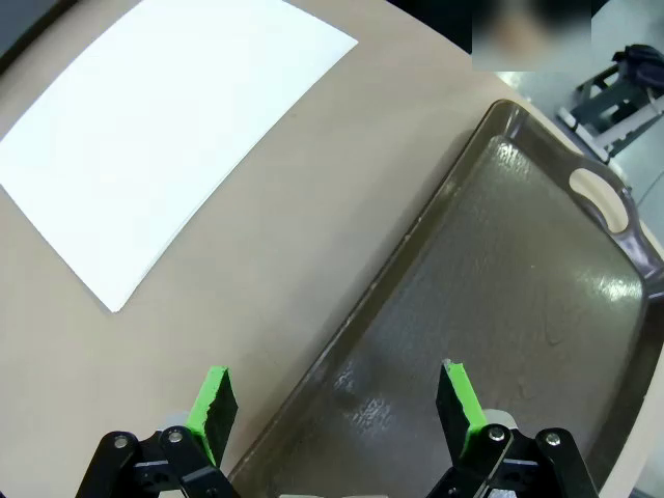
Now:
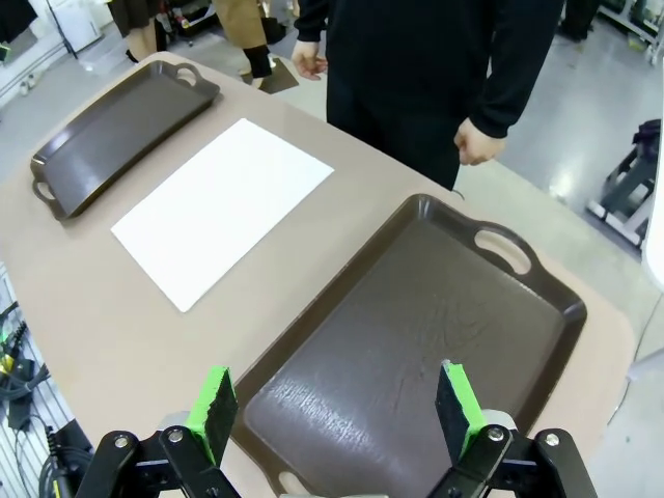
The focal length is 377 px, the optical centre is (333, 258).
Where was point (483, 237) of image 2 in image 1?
[579, 177]
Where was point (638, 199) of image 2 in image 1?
[607, 117]
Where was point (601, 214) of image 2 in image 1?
[571, 124]
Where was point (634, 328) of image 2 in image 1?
hidden
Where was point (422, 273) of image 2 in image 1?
[514, 228]
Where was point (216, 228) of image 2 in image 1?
[157, 144]
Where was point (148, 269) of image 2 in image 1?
[46, 232]
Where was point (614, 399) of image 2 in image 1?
out of view
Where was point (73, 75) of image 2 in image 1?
out of view
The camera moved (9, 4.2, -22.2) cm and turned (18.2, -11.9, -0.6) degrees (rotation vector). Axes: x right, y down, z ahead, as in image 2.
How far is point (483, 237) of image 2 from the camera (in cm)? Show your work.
Match in image 1: (579, 177)
Lens distortion: too large to triangulate
Estimated depth ≈ 47.6 cm
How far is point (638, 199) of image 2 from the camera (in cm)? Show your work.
Match in image 1: (607, 117)
Lens distortion: too large to triangulate
Estimated depth ≈ 158.5 cm
